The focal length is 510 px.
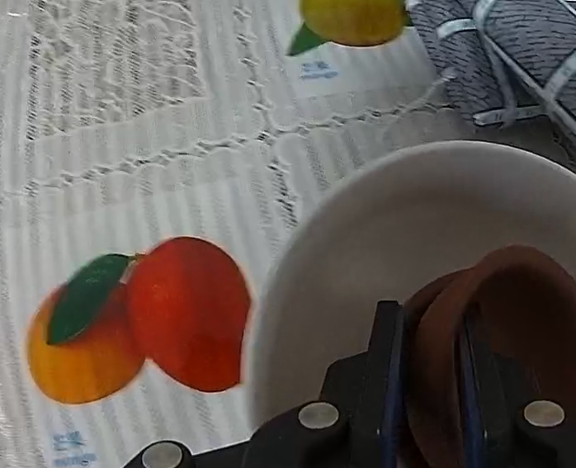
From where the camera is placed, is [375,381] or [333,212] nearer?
[375,381]

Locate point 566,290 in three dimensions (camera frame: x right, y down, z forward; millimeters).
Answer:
(67, 15, 111)

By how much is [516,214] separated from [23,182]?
175mm

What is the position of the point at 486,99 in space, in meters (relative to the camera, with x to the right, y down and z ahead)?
(0.075, -0.052, 0.178)

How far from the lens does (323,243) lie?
0.123 metres

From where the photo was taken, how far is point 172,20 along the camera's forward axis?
207 millimetres

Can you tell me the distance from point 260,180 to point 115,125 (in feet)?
0.206

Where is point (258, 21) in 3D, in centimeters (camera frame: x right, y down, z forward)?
(-1.7, -9.2, 21.1)

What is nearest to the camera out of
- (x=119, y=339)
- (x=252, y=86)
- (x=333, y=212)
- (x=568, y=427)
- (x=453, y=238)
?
(x=568, y=427)

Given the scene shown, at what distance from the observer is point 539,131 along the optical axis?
0.197 m

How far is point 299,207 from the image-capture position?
0.597ft

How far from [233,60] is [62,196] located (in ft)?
0.289

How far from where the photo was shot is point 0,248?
16.8cm

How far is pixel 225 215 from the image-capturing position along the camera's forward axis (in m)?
0.179

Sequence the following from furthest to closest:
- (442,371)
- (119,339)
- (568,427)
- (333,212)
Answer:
(119,339), (333,212), (442,371), (568,427)

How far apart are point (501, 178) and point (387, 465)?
92mm

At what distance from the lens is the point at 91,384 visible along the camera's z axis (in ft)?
0.512

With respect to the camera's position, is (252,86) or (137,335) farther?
(252,86)

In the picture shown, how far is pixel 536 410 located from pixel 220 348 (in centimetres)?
11.3

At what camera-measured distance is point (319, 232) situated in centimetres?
11.9

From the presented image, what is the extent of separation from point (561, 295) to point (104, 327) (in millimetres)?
140

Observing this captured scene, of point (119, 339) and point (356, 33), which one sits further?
point (356, 33)

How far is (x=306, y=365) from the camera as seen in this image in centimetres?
12.9
